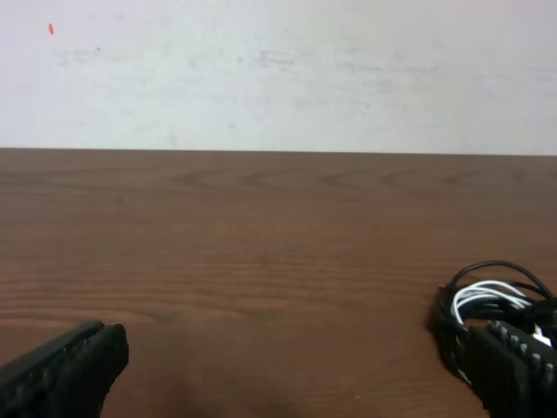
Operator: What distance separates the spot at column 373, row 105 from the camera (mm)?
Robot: 589 millimeters
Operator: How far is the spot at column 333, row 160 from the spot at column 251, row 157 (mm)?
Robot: 130 millimeters
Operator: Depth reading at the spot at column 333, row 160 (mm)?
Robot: 599 millimeters
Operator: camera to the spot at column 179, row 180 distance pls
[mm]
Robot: 510 millimeters
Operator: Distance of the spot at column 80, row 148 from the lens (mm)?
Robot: 569 millimeters
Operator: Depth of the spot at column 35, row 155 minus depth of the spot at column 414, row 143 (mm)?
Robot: -82 millimeters
